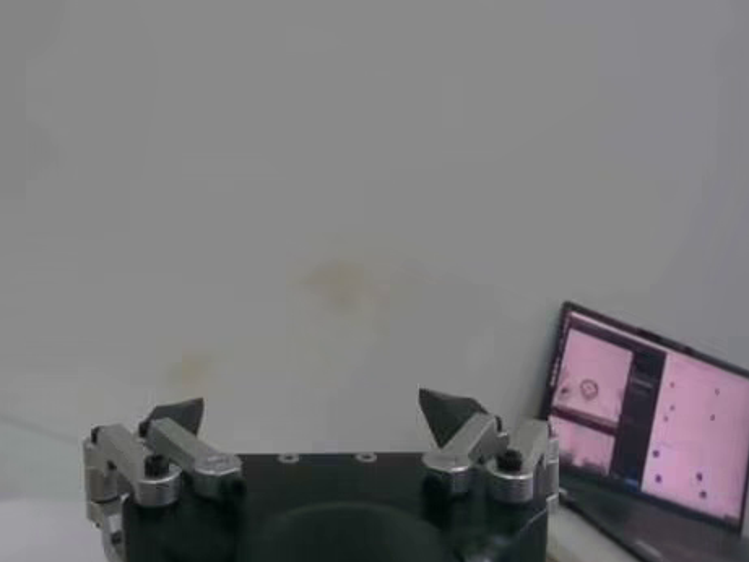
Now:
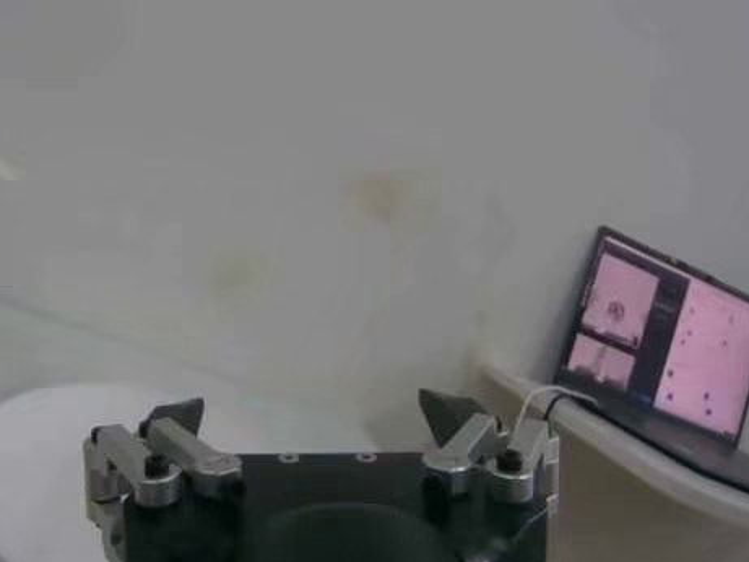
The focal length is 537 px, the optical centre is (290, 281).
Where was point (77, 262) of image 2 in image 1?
[32, 363]
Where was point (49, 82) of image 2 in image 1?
[5, 193]
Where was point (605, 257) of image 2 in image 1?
[572, 333]
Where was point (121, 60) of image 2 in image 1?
[72, 169]
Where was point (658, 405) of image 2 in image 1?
[646, 488]
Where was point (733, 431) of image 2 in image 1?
[734, 514]
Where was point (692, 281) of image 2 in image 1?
[670, 354]
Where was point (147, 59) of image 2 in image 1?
[97, 167]
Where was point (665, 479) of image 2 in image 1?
out of view
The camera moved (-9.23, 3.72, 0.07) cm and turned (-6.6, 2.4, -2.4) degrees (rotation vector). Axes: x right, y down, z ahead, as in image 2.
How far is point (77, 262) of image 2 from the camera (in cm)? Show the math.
Same point in image 1: (32, 363)
Lens distortion: small
With the camera's turn undone = (32, 363) rotated by (6.6, -2.4, 2.4) degrees = (4, 290)
Parallax in x = 4 - 77 = -73 px
Pixels from centre = 4 - 290 = -286 px
Depth = (focal length × move right - pixels from centre × move ahead) / parallax = (537 × (-9.23) - (-286) × 0.07) / (-73) = (-4956.51 - (-20.02)) / (-73) = -4936.49 / (-73) = 67.6 cm
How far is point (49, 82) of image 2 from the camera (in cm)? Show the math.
Same point in image 1: (5, 193)
Lens distortion: small
With the camera's turn undone = (5, 193) rotated by (6.6, -2.4, 2.4) degrees = (-28, 112)
Parallax in x = -28 - 49 = -77 px
Pixels from centre = -28 - 290 = -318 px
Depth = (focal length × move right - pixels from centre × move ahead) / parallax = (537 × (-9.23) - (-318) × 0.07) / (-77) = (-4956.51 - (-22.26)) / (-77) = -4934.25 / (-77) = 64.1 cm
